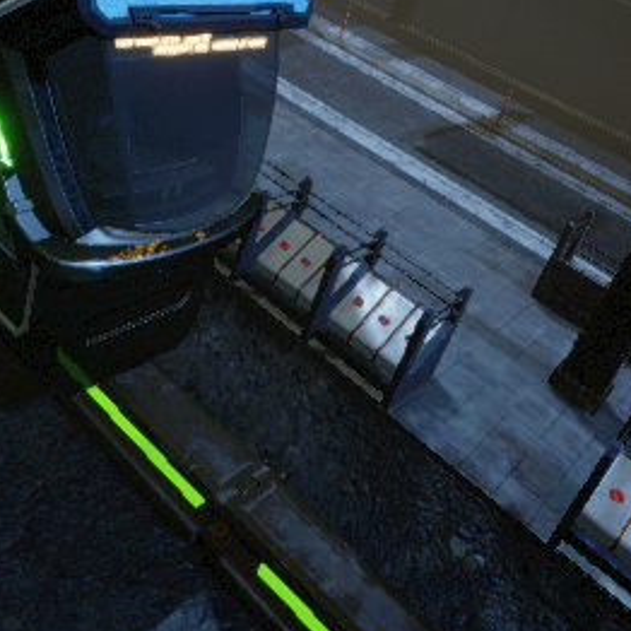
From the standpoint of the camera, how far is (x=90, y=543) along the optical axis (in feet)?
25.3

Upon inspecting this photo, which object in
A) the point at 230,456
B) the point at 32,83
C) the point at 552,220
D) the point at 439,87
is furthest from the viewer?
the point at 439,87

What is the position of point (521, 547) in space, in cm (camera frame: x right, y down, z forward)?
(197, 211, 806)

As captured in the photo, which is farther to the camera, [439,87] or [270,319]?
[439,87]

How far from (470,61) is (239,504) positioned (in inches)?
674

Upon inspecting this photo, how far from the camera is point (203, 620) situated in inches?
296

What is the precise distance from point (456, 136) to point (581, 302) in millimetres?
6068

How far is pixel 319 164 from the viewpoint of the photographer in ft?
42.2

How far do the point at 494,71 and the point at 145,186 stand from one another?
16.9 meters

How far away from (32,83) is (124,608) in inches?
180

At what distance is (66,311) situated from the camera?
6953 mm

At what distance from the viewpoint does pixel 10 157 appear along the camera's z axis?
6.12 metres

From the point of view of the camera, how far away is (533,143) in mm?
17016

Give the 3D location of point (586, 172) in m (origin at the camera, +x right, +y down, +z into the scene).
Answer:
(5.89, -3.20, 16.52)

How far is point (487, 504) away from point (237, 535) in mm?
2489

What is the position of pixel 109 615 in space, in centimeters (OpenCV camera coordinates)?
(-177, 245, 728)

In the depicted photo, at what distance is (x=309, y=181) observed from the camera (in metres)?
9.44

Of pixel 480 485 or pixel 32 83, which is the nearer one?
pixel 32 83

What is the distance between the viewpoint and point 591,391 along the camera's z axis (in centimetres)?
960

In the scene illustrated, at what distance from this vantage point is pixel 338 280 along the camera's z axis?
30.5ft

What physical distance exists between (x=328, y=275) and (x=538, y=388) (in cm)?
315

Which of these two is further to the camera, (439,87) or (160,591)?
(439,87)

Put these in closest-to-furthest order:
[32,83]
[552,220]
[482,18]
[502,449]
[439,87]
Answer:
1. [32,83]
2. [502,449]
3. [552,220]
4. [439,87]
5. [482,18]
